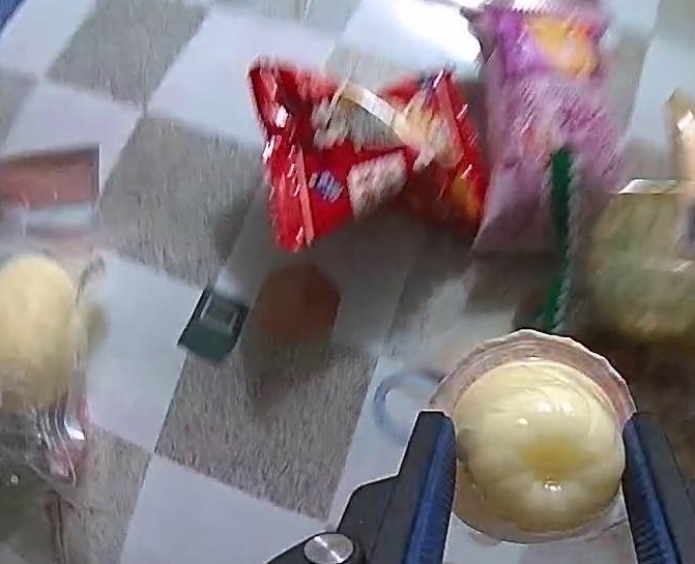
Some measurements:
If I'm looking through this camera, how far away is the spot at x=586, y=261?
From the lens, the spot at x=586, y=261 is about 18.5 centimetres away.
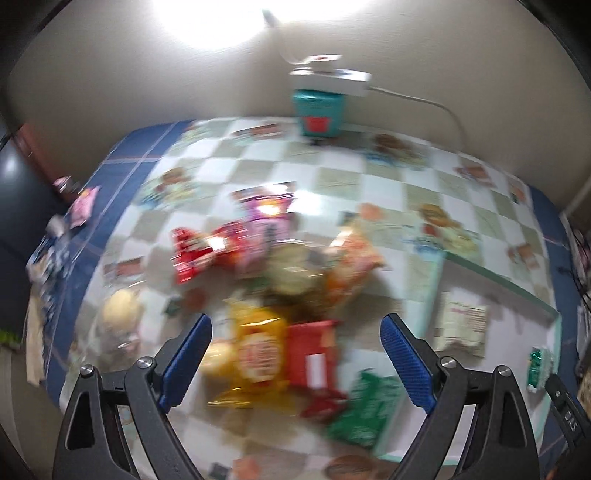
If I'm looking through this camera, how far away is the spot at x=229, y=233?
From the lens, the spot at x=229, y=233 is about 25.6 centimetres away.
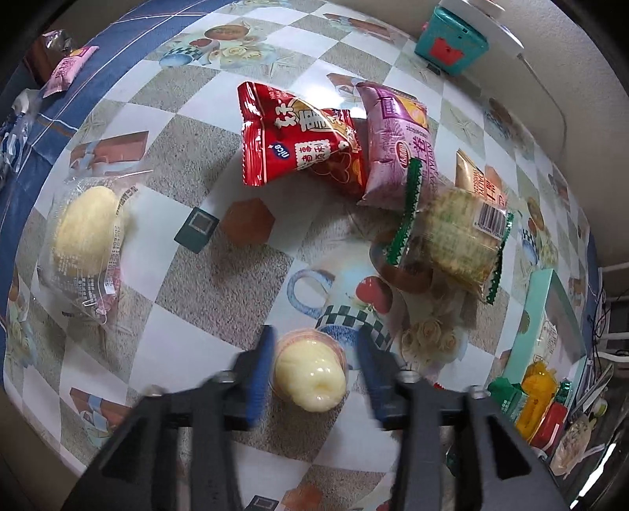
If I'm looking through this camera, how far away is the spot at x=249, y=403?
From the lens, the spot at x=249, y=403 is about 6.6 centimetres away.
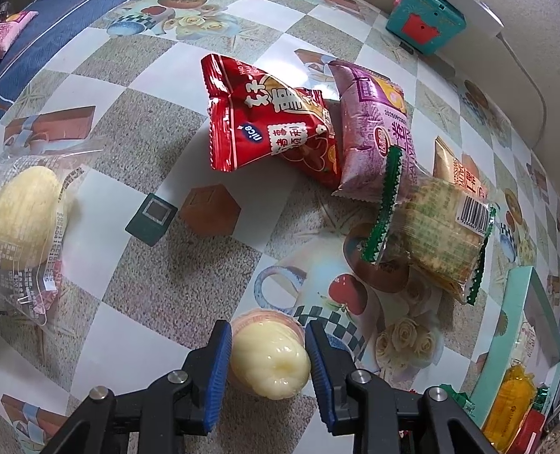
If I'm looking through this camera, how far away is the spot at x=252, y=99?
From the lens, the spot at x=252, y=99 is about 11.2 centimetres away.
